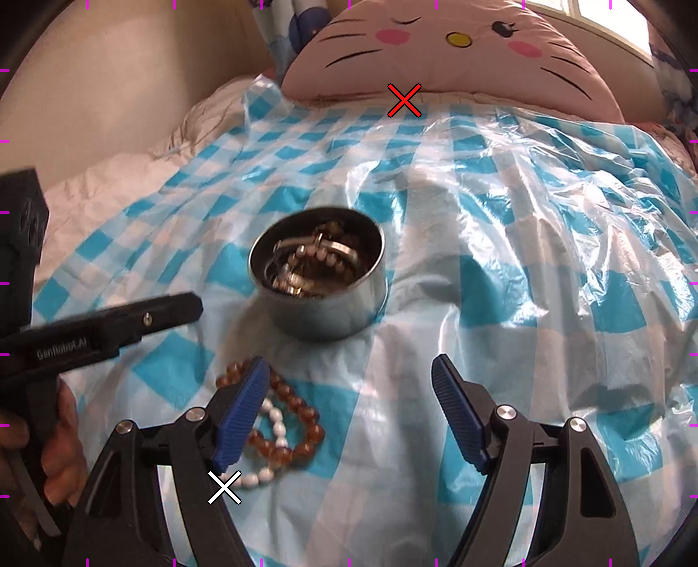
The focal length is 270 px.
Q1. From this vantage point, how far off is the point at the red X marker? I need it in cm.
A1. roughly 61.9 cm

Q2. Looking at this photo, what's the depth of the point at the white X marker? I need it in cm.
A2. roughly 11.0 cm

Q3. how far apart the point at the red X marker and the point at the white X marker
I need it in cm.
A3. roughly 86.7 cm

